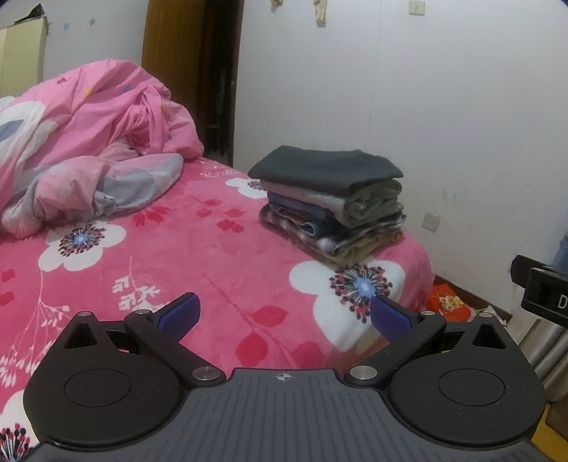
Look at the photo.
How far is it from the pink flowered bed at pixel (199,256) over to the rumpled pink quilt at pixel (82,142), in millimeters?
575 millimeters
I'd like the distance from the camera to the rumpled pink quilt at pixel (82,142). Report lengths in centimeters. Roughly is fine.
60 centimeters
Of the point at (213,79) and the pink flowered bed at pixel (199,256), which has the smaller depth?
The pink flowered bed at pixel (199,256)
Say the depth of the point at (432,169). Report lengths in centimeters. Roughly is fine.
110 centimeters
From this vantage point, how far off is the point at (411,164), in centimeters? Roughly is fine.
117 centimeters
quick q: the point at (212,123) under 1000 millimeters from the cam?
No
